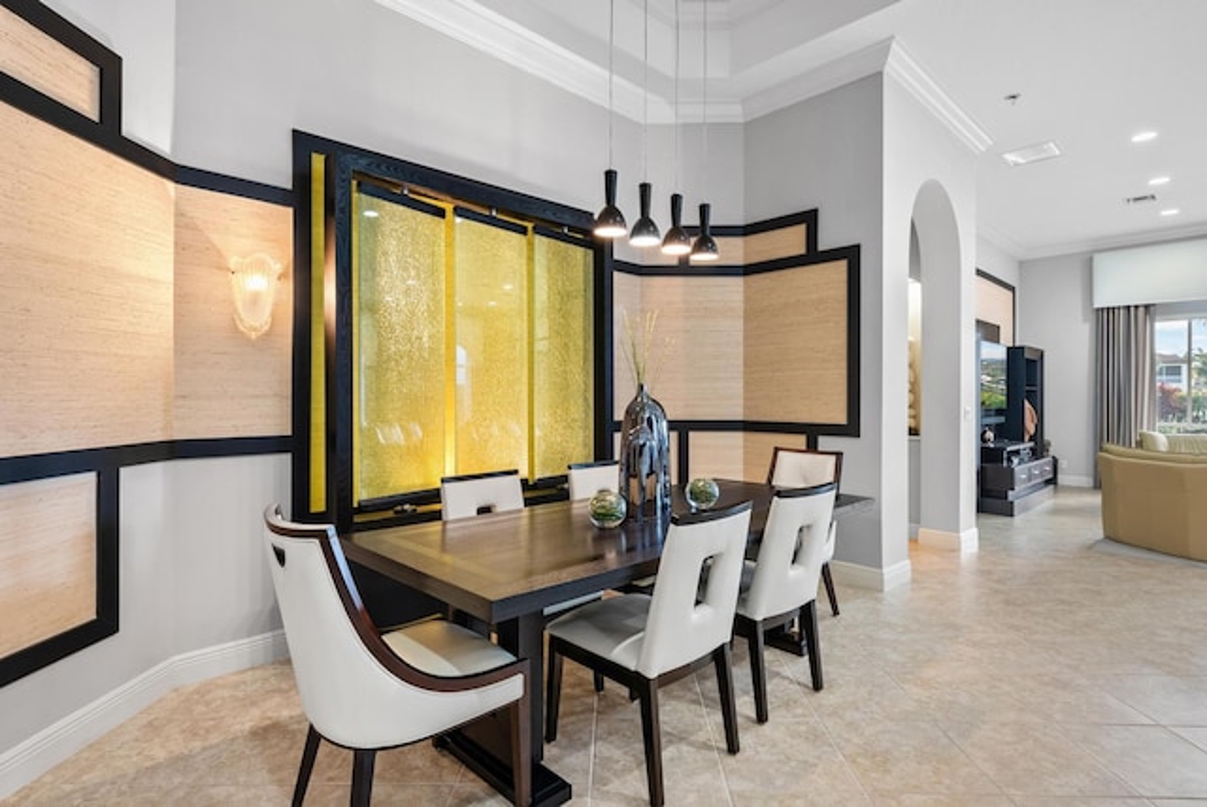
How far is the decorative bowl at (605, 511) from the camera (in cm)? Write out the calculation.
Endpoints: (607, 489), (607, 529)
Actual size ~ 15.8 cm
Size in the image = 529 - 489 = 40 px
Focal length ~ 630 px
Depth = focal length * actual size / size in the image = 630 * 15.8 / 40 = 248.8 cm
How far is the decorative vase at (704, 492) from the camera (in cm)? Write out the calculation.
Endpoints: (684, 493), (720, 493)
Actual size ~ 16.4 cm
Size in the image = 720 - 684 = 36 px
Depth = focal length * actual size / size in the image = 630 * 16.4 / 36 = 287.0 cm
